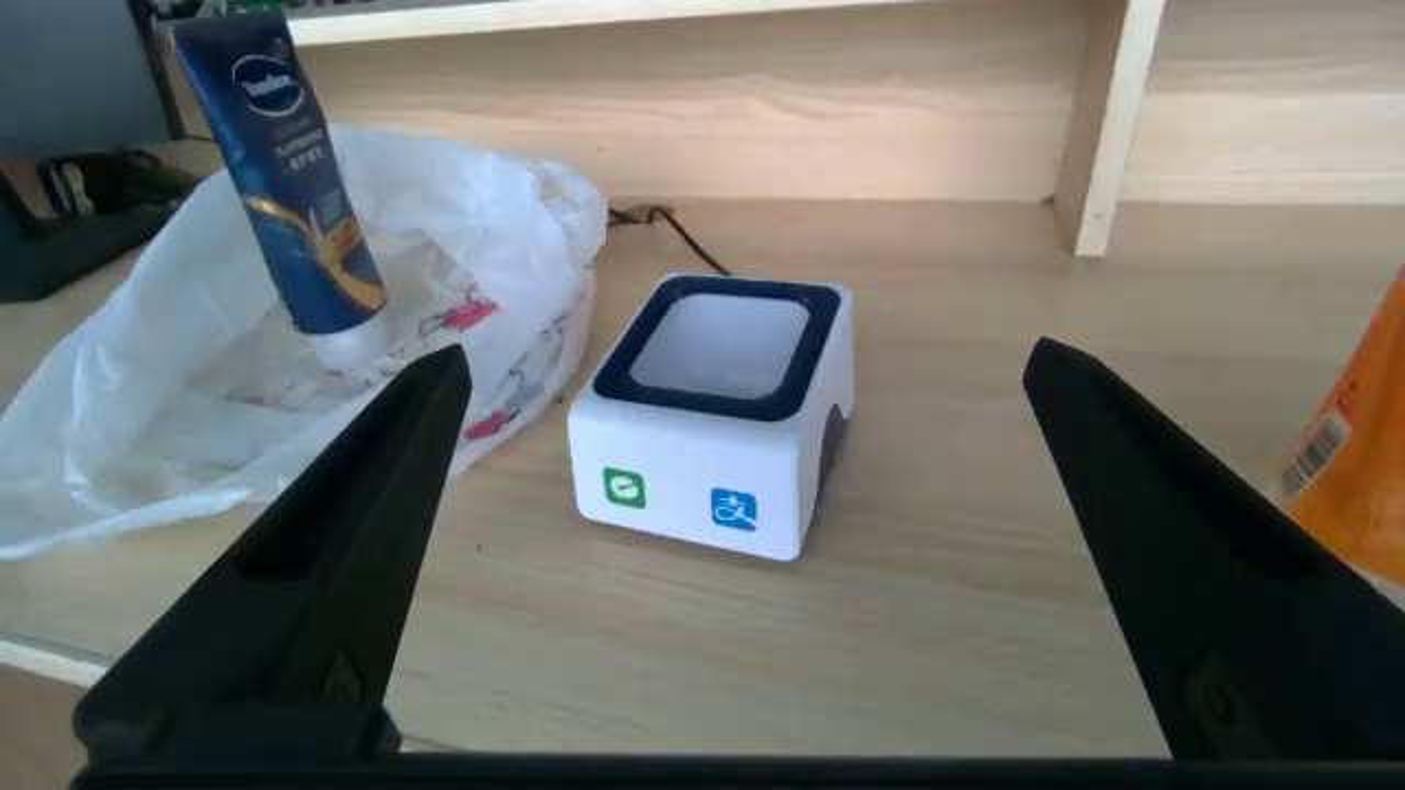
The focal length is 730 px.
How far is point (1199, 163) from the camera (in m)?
0.512
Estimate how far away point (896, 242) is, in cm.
52.1
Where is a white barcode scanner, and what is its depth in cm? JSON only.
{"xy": [714, 439], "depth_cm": 26.5}
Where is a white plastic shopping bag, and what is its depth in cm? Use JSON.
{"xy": [110, 396], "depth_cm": 36.4}
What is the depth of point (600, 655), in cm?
26.6
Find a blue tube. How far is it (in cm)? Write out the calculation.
Pixel: (288, 187)
Opposite edges: (235, 190), (332, 150)
Size in the image = sqrt((332 - 235)^2 + (190 - 150)^2) = 105 px
Physical size ≈ 5.9 cm
Depth = focal length * physical size / size in the image = 730 * 5.9 / 105 = 41.0 cm
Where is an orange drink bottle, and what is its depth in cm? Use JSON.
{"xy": [1359, 439], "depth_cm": 22.6}
